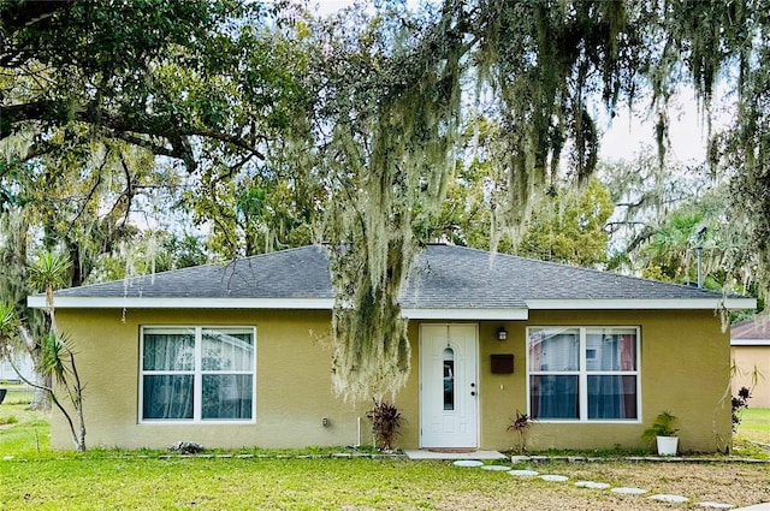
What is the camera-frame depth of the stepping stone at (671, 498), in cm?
785.9
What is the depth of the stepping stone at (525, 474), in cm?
937.5
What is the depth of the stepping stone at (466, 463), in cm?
1006.2
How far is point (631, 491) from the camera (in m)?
8.26
